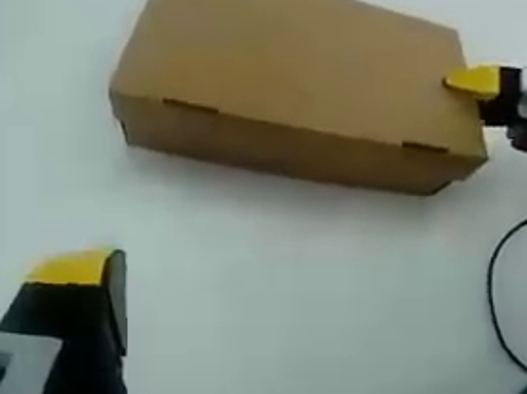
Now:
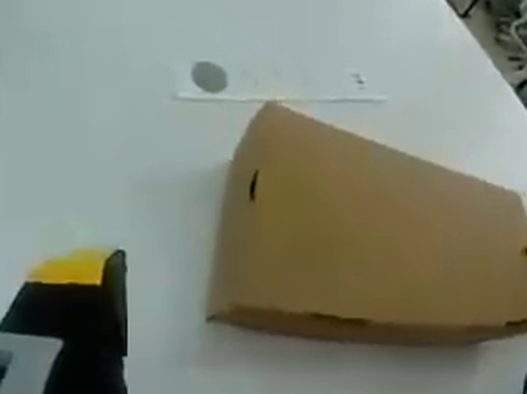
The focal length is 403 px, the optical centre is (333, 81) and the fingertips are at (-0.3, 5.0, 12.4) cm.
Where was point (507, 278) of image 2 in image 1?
[427, 102]
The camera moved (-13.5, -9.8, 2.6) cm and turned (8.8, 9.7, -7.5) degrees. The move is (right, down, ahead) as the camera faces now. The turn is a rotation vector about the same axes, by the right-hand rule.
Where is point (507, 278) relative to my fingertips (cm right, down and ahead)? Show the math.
Match in image 1: (427, 102)
Lens distortion: too large to triangulate
Estimated depth ≈ 29.6 cm
Right of the camera ≈ 15.1 cm
Down from the camera ≈ 17.2 cm
Offset = (right, down, depth) - fingertips = (15.1, 17.2, 29.6) - (-0.3, 5.0, 12.4) = (15.4, 12.2, 17.2) cm
If I closed now, would that point be between the fingertips? no
